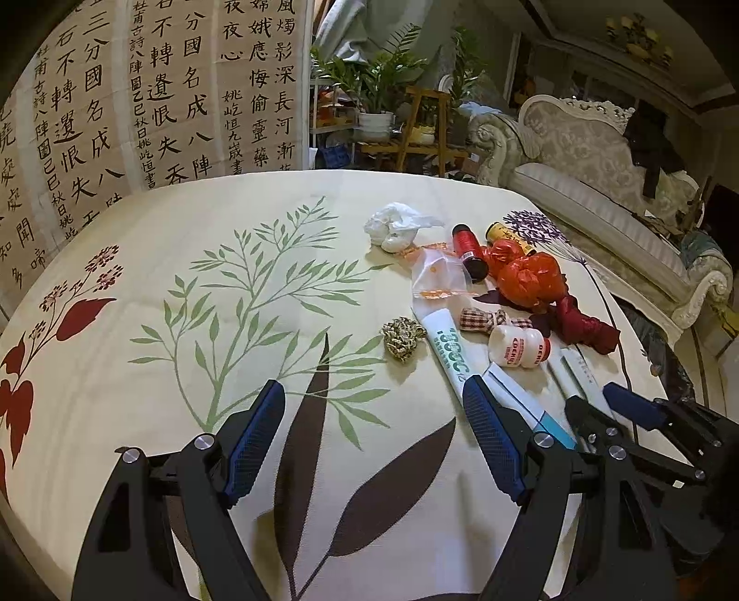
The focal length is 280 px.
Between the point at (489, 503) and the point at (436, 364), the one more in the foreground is the point at (489, 503).
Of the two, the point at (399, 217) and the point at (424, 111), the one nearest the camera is the point at (399, 217).
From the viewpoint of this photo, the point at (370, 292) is 8 in away.
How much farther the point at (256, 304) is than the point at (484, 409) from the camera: 4 in.
